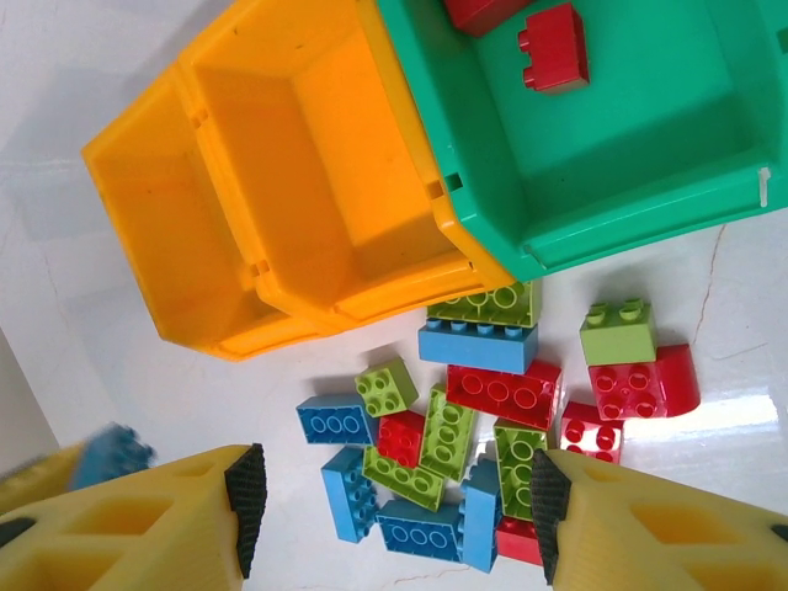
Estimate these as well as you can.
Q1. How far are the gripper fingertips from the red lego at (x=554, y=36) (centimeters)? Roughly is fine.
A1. approx. 21 centimeters

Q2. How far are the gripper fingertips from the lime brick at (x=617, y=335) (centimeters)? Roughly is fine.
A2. approx. 18 centimeters

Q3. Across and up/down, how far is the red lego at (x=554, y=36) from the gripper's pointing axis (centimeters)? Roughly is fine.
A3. right 7 centimeters, then up 8 centimeters

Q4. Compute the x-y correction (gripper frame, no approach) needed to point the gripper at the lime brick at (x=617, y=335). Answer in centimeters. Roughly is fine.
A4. right 11 centimeters, then down 5 centimeters

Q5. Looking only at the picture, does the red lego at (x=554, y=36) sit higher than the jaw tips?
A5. yes

